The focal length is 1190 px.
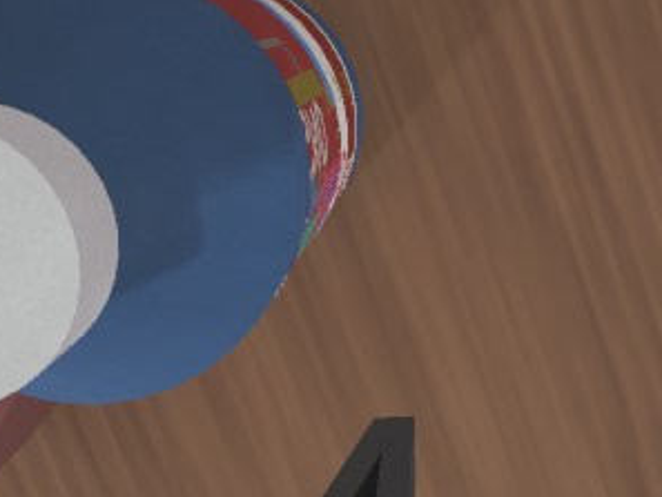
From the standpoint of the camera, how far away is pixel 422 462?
27.2 cm

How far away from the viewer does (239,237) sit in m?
0.152

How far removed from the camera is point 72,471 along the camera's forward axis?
282 millimetres

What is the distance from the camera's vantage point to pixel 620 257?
0.257 metres

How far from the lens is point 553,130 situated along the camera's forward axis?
9.95 inches

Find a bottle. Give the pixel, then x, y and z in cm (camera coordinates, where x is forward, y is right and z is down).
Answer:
(70,190), at (12.2, -2.6, -0.6)

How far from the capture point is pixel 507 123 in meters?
0.254

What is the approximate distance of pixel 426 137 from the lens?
0.840 feet
